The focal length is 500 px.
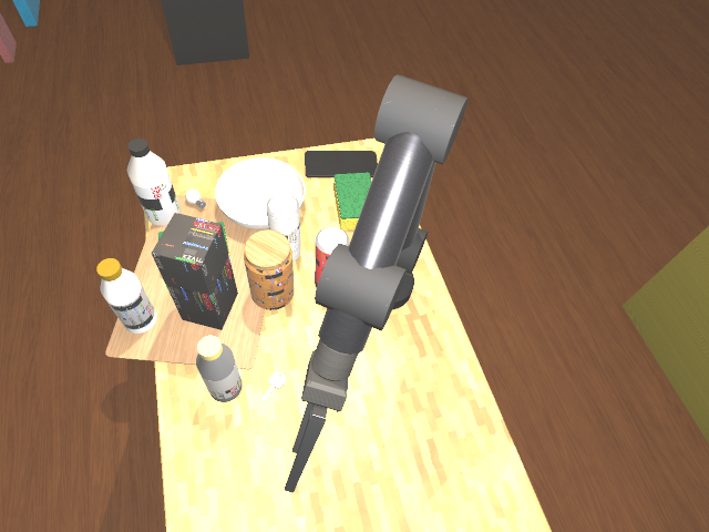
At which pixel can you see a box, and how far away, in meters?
(196, 269), 0.671 meters

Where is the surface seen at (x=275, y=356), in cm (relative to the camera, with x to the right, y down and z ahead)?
(-12.7, 14.5, 80.6)

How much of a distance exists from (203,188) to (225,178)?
67 millimetres

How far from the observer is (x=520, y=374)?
1701 millimetres

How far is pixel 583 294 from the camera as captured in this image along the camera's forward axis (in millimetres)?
1898

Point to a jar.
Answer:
[269,269]

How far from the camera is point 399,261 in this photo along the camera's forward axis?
75.1 cm

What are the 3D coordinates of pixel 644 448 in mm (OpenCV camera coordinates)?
(921, 579, 1594)

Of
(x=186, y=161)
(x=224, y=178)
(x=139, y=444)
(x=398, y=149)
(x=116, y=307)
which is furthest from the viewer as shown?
(x=186, y=161)

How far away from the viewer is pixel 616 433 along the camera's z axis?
1.613 m

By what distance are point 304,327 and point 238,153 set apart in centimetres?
150.8

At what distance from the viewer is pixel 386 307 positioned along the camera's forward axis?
50.5 cm

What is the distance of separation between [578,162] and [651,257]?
0.545m

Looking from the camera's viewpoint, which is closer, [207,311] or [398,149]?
[398,149]

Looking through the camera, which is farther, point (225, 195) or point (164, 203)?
point (225, 195)

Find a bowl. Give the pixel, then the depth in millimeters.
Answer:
(255, 188), 985 millimeters

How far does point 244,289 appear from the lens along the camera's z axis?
2.842 feet

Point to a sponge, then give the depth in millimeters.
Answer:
(350, 197), 948 millimeters

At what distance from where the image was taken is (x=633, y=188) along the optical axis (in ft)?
7.293

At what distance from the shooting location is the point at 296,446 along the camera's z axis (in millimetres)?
661

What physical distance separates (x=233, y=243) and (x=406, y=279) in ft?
1.056
